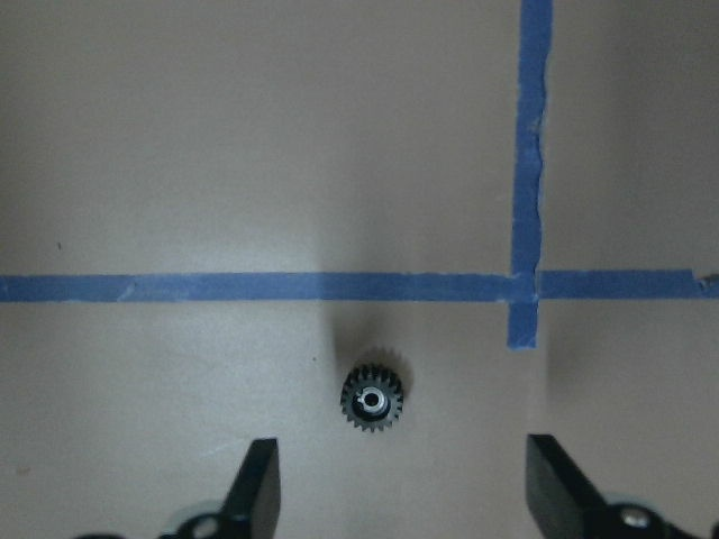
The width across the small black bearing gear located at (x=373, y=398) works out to 2.1 centimeters.
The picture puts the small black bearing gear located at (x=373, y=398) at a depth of 18.1 centimeters.
